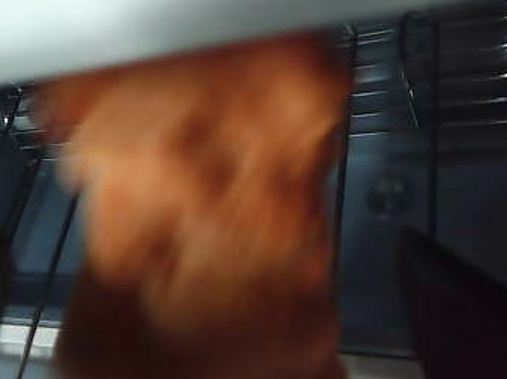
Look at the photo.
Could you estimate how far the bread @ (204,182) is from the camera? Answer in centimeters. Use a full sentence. In camera coordinates, the bread @ (204,182) has a depth of 9.5 centimetres.
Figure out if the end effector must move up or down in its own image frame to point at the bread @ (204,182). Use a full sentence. To point straight at the bread @ (204,182), the robot's hand shifts in its camera picture up.
